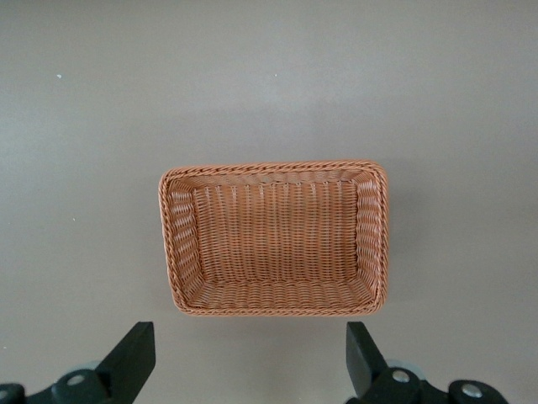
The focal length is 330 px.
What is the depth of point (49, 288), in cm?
60.3
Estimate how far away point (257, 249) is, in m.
0.56
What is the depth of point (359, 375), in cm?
12.7
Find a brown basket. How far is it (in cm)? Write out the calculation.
Pixel: (267, 239)
Edges: (165, 244), (387, 236)
Size in the image = √((387 - 165)² + (244 - 236)²) = 222 px
True size ≈ 34.0 cm
Distance = focal length · true size / size in the image = 330 · 34.0 / 222 = 50.5 cm
